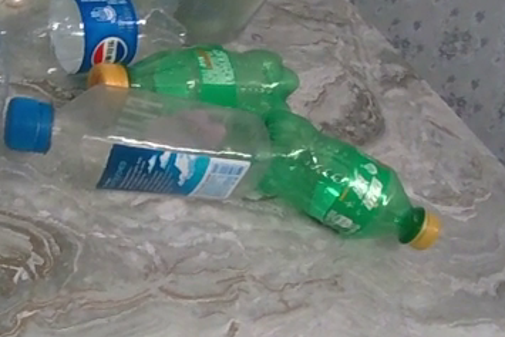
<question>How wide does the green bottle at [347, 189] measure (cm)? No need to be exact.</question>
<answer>6 cm</answer>
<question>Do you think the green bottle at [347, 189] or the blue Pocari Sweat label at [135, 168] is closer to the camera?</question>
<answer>The blue Pocari Sweat label</answer>
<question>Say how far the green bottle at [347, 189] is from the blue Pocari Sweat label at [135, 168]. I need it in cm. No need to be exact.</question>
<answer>15 cm</answer>
